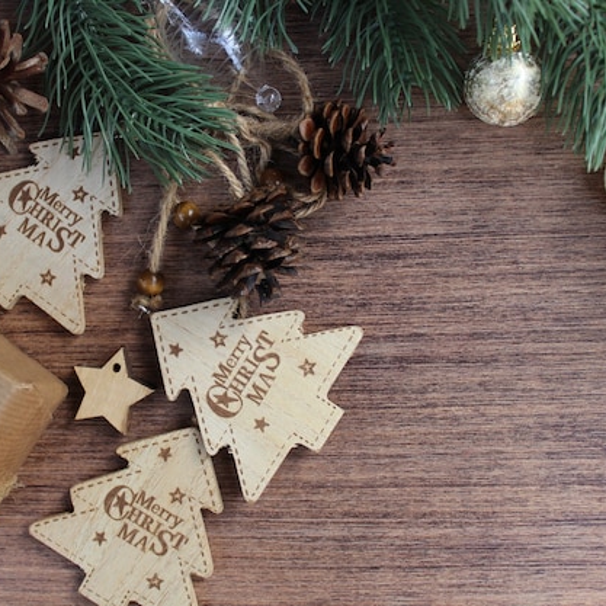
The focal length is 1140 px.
distance from camera to the white star cutout on ornament at (x=109, y=391)? A rough figure will do. Answer in a sentence.
Seen from the camera, the white star cutout on ornament at (x=109, y=391) lies at a depth of 16 inches.
How far would I have to move to get from the white star cutout on ornament at (x=109, y=391) to the wooden christmas tree ornament at (x=253, y=381) in a straight line? A rough figure will do. Answer in a sentence.
The straight-line distance between the white star cutout on ornament at (x=109, y=391) and the wooden christmas tree ornament at (x=253, y=381) is 2 inches.
Need depth of the point at (x=163, y=330) from the camera. A rough figure will do. Answer in a sentence.
From where the picture was taken, the point at (x=163, y=330) is about 16 inches away.
Give me the range from the camera to the wooden christmas tree ornament at (x=253, y=381). A rough figure will do. Answer in a sentence.
Seen from the camera, the wooden christmas tree ornament at (x=253, y=381) lies at a depth of 16 inches.
